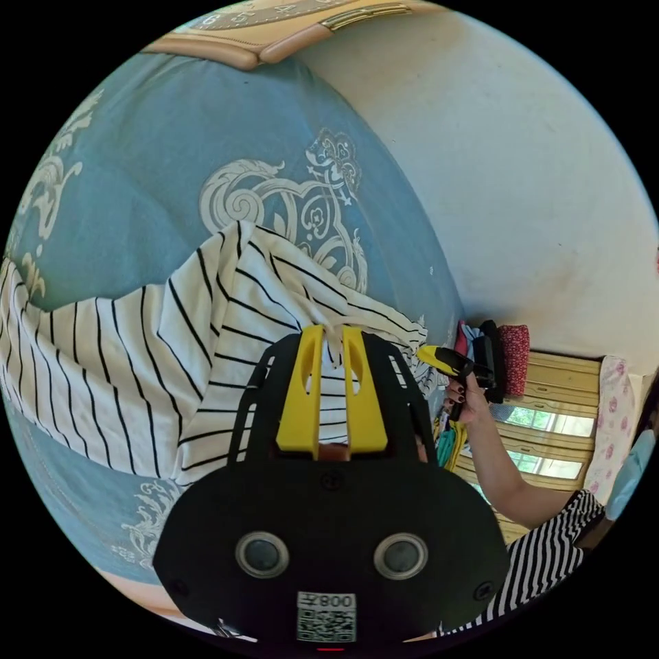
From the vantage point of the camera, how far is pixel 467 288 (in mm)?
891

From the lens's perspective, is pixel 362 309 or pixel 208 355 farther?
pixel 362 309

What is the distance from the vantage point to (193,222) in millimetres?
143

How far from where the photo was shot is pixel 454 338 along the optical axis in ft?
3.224

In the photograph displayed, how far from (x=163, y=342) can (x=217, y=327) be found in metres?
0.056

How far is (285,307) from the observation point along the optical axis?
0.209 meters

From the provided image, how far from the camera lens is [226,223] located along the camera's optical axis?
0.551 feet

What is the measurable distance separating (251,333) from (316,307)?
83 millimetres

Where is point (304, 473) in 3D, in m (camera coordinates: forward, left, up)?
(0.049, 0.009, -0.041)

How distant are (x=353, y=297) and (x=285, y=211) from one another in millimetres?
165

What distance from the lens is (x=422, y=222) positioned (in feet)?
1.676

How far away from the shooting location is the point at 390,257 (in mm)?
390

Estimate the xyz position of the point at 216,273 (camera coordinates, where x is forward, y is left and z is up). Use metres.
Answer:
(0.148, 0.104, 0.055)

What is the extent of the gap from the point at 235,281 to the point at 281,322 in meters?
0.070

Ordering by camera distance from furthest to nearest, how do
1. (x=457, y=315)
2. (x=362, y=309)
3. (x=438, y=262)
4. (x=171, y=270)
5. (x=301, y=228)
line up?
(x=457, y=315), (x=438, y=262), (x=362, y=309), (x=301, y=228), (x=171, y=270)

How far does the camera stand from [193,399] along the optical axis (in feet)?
0.503

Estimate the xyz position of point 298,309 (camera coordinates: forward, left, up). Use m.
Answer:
(0.211, 0.040, 0.029)

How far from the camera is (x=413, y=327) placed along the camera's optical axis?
47.7 centimetres

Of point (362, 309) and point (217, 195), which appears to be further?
point (362, 309)

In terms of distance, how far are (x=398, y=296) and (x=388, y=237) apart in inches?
5.28

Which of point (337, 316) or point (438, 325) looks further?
point (438, 325)

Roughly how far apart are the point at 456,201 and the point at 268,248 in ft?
2.020

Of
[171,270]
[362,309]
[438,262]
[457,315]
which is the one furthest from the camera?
[457,315]
